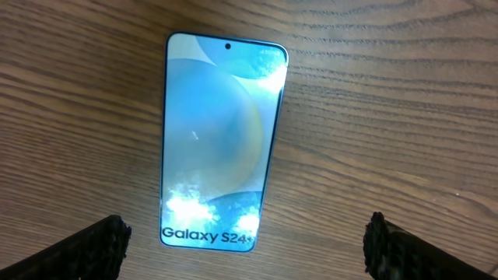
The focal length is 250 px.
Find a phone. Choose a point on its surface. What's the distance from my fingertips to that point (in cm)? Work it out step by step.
Where the fingertips would meet: at (247, 230), depth ≈ 9.5 cm
Phone: at (226, 72), depth ≈ 15.6 cm
Forward = object depth − fingertip depth = 15.6 − 9.5 = 6.1 cm
Right of the fingertips ≈ -1.4 cm
Down from the fingertips ≈ -7.6 cm
Distance = √(forward² + right² + down²) = √(6.1² + (-1.4)² + (-7.6)²) = 9.8 cm
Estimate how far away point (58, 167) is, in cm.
18.1
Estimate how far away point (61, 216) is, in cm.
19.3
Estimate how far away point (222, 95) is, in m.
0.160
